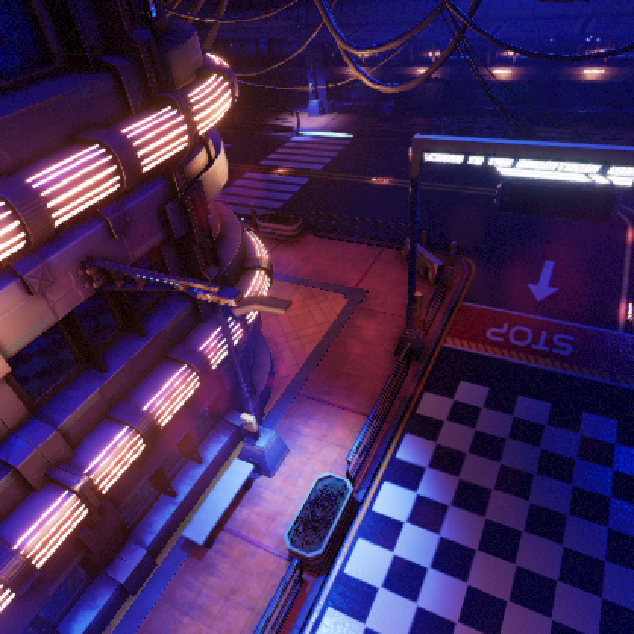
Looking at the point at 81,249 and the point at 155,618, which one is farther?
the point at 155,618

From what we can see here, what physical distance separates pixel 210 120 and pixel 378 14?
1148 inches

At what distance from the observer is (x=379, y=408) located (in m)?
14.0

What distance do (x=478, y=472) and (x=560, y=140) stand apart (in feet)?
78.2

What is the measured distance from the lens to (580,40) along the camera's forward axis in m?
29.4

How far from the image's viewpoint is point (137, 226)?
9490mm

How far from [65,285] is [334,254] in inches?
604

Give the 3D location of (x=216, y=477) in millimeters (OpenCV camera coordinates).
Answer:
(-2931, 4676, 13681)

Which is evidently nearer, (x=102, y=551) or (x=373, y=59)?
(x=102, y=551)

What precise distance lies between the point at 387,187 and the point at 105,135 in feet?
71.8

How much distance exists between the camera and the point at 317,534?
11.3 m

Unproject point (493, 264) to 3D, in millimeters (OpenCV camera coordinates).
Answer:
(7489, -2126, 20942)

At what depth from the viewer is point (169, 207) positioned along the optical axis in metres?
9.97

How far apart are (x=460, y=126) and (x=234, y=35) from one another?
18904 millimetres

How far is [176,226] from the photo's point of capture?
1027cm

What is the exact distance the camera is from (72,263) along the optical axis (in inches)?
328

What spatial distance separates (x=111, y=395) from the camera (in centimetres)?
963

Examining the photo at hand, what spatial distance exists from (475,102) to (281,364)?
26371 mm

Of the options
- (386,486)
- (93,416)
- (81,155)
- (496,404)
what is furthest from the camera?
(496,404)

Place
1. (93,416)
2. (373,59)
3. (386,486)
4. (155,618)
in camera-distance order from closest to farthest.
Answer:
(93,416) < (155,618) < (386,486) < (373,59)

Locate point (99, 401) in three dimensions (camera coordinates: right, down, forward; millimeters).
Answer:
(-4276, 1682, 9380)

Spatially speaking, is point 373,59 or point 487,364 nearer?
point 487,364

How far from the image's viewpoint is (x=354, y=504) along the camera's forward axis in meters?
12.4
